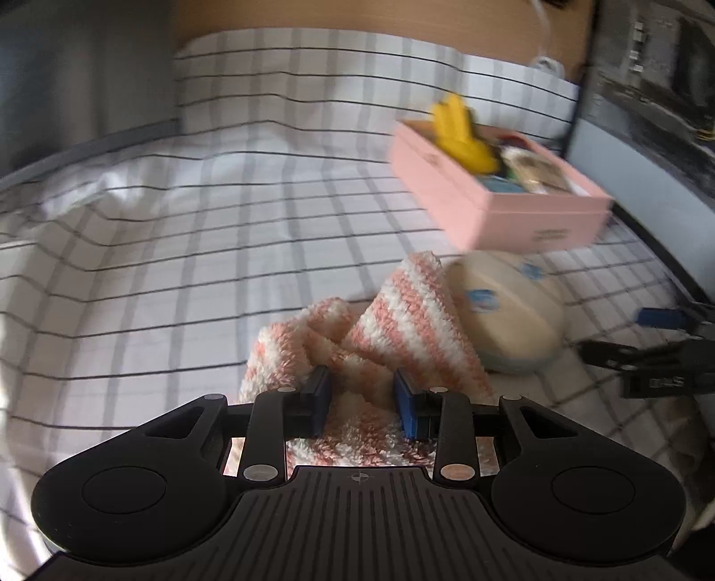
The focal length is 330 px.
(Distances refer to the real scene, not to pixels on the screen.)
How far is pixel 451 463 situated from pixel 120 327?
9.51 inches

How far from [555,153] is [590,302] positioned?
30.5 centimetres

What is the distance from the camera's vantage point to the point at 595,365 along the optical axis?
0.669 feet

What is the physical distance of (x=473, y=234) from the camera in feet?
0.859

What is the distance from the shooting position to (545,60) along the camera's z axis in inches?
13.23

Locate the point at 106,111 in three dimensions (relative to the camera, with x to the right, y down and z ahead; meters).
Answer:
(-0.234, -0.174, 0.206)

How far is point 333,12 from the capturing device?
0.297 meters

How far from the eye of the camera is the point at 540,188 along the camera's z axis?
28.7 centimetres

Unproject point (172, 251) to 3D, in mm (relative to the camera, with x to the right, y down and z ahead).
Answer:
(-166, -42, 265)

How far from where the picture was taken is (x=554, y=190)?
29.5 cm

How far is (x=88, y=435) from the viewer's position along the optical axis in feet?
0.469

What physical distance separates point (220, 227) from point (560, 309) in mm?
293

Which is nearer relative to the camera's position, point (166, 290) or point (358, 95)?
point (166, 290)

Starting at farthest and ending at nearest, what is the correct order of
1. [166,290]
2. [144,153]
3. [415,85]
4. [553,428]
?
[415,85]
[144,153]
[166,290]
[553,428]

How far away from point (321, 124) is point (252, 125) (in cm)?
8.3

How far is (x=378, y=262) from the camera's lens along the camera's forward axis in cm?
27.0

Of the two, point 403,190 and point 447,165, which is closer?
point 447,165

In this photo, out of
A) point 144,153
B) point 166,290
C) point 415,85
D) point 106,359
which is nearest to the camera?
point 106,359

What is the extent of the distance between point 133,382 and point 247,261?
13.2cm

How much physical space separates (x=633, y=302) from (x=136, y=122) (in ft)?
1.716

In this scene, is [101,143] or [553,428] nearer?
[553,428]

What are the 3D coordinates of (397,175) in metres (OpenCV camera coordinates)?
(0.046, -0.148, 0.380)

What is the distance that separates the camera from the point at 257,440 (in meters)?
0.072
